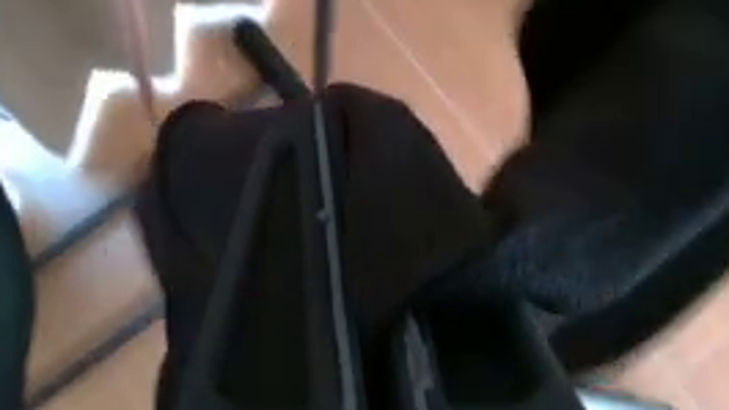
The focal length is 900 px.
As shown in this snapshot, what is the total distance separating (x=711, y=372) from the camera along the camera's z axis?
1284 mm

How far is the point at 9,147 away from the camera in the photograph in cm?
127.6

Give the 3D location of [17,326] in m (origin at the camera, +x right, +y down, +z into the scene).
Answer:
(-0.257, 0.090, 0.645)

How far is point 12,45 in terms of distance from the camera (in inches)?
38.41

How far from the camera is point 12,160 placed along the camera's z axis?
50.19 inches

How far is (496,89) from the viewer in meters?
1.33

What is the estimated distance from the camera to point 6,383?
638 mm

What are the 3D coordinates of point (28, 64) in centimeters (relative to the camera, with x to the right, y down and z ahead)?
(-40.3, -16.9, 103.7)

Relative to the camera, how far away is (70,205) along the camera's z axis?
4.170ft

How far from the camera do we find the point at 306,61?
1.32 meters

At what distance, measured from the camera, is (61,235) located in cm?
126.0
